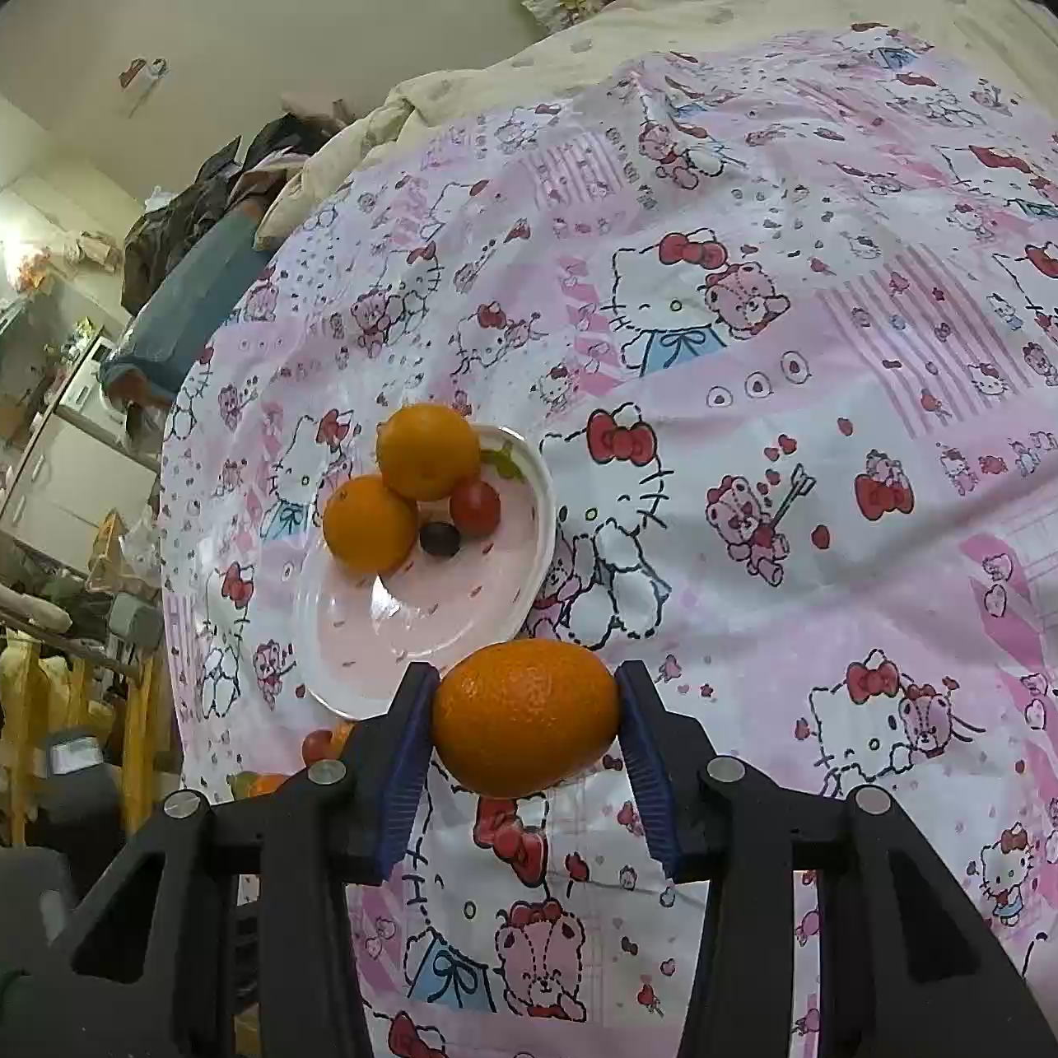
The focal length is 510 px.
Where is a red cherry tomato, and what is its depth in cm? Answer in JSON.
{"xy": [475, 503], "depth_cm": 29.1}
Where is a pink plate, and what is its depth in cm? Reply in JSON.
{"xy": [434, 611], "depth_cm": 29.7}
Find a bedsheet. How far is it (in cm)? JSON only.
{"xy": [841, 343], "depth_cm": 20.9}
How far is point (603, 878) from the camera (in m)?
0.176
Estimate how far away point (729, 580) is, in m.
0.213
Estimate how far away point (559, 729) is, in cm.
9.6
